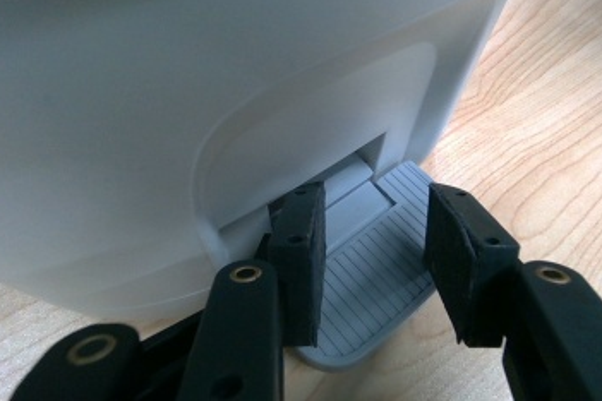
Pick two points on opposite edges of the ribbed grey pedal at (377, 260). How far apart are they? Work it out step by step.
Actual size ~ 5.7 cm
Opposite edges: (357, 360), (397, 169)
Size in the image = sqrt((397 - 357)**2 + (360 - 169)**2) = 195 px
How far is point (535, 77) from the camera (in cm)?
17.9
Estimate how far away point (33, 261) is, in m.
0.063
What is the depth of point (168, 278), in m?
0.076
